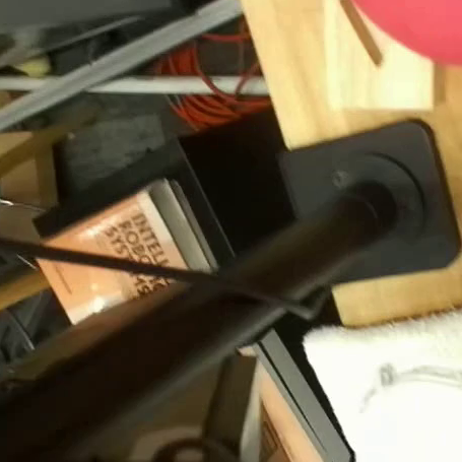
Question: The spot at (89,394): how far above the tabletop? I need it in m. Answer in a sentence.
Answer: Its height is 0.203 m.

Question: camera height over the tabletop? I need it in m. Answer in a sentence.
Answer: The camera is at 0.334 m.

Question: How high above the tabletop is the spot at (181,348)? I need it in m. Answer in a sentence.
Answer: It's 0.168 m up.

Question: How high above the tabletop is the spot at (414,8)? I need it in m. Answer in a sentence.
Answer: Its height is 0.101 m.

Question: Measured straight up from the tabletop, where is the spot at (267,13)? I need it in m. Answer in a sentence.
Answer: It's 0.000 m up.

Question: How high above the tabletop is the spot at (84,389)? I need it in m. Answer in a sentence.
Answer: It's 0.203 m up.

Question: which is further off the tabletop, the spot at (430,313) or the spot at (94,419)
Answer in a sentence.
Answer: The spot at (94,419) is higher.

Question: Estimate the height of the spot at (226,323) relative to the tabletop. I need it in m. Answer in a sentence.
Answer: It's 0.147 m up.

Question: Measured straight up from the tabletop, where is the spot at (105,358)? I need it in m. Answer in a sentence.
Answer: Its height is 0.191 m.

